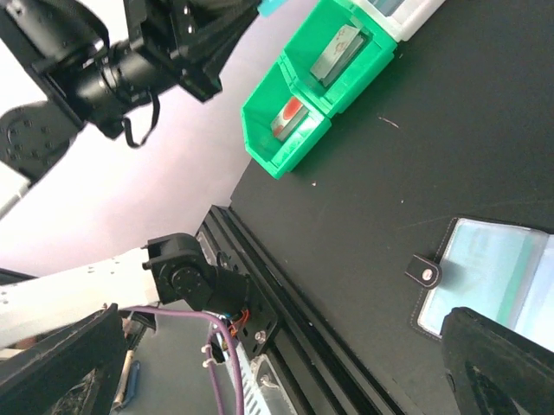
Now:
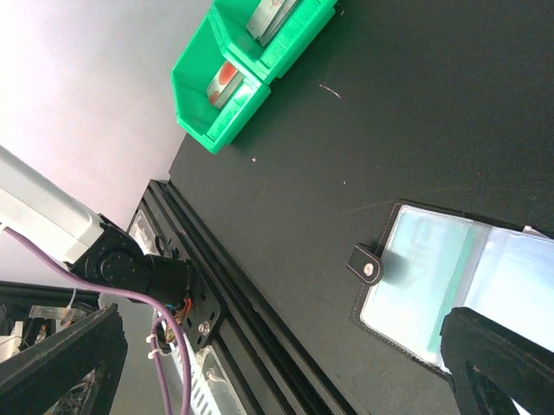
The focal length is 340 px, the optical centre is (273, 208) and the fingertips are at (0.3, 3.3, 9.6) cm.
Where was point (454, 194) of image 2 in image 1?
[511, 207]
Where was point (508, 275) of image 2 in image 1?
out of view
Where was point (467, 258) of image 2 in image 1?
[525, 263]
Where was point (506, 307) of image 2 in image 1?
out of view
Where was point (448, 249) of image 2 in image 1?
[506, 255]
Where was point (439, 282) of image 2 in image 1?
[497, 287]
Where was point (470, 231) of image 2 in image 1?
[528, 238]
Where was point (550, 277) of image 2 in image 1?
out of view
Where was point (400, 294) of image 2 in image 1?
[457, 299]
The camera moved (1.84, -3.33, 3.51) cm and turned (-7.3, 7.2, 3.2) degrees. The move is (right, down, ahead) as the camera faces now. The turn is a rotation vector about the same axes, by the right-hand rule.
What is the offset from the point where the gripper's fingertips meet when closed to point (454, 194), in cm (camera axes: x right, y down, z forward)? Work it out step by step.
In image 1: (511, 207)
Lens distortion: small
Without the rotation = (511, 207) rotated by (7.3, -7.2, -3.2) degrees = (453, 154)
Shift in y = 154 − 194 = -40 px
Pixels from centre = 154 − 208 = -54 px
Depth = (focal length × move down − pixels from centre × move ahead) / shift = (340 × (-3.33) − (-54) × 3.51) / (-40) = (-1132.2 − (-189.54)) / (-40) = -942.66 / (-40) = 23.6 cm
Right of the camera ≈ 12.8 cm
Down from the camera ≈ -1.0 cm
Offset = (right, down, depth) − fingertips = (12.8, -1.0, 23.6) − (0.3, 3.3, 9.6) = (12.5, -4.3, 14.0) cm
Between the fingers? no
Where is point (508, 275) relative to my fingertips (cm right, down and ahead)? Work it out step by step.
In image 1: out of view, so can't triangulate
Estimated depth ≈ 19.5 cm
Right of the camera ≈ 13.7 cm
Down from the camera ≈ 3.9 cm
Offset = (right, down, depth) − fingertips = (13.7, 3.9, 19.5) − (0.3, 3.3, 9.6) = (13.4, 0.6, 9.9) cm
Between the fingers? no
